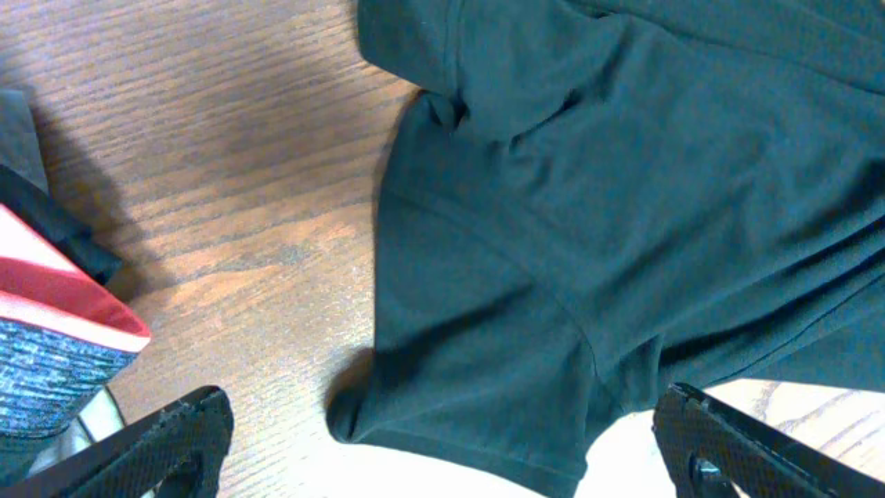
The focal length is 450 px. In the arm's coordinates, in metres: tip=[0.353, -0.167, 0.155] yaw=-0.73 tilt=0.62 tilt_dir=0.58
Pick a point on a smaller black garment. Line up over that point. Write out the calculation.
Smaller black garment: pixel (29, 202)
Going straight down, the gripper lands at: (390, 348)
Gap right in the image ≈ -0.153 m
Gap up in the image ≈ 0.063 m
Image right, in the arm's axes = (cos(yaw), sin(yaw)) = (cos(-0.73), sin(-0.73)) = (0.745, -0.667)
Image up, in the arm's axes = (-sin(yaw), cos(yaw)) = (0.667, 0.745)
Move = gap right * image right + gap up * image up = -0.153 * (0.745, -0.667) + 0.063 * (0.667, 0.745) = (-0.072, 0.149) m
New position = tip + move = (0.353, -0.167) + (-0.072, 0.149) = (0.281, -0.018) m
Length of the move = sqrt((-0.072)^2 + 0.149^2) = 0.165 m
Lined up already (within 0.02 m)? 0.165 >= 0.02, so no
